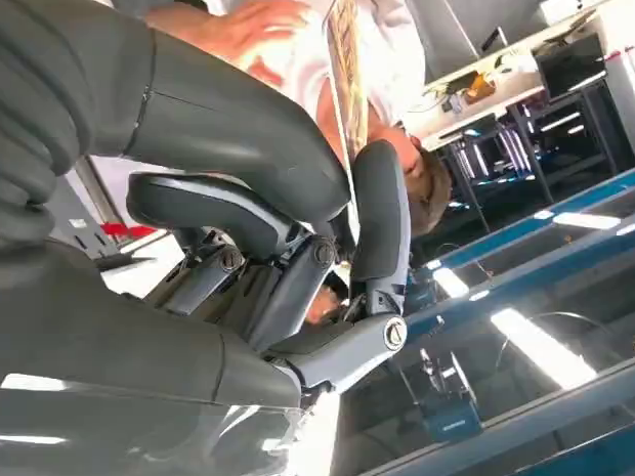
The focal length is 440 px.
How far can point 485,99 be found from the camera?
262.8cm

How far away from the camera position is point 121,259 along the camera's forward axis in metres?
1.38

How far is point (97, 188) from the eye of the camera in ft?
6.50

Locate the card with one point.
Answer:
(346,81)

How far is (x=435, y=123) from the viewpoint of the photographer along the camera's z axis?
2.75 metres

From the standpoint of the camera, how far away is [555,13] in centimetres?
231.8

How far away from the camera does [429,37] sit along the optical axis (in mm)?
2496
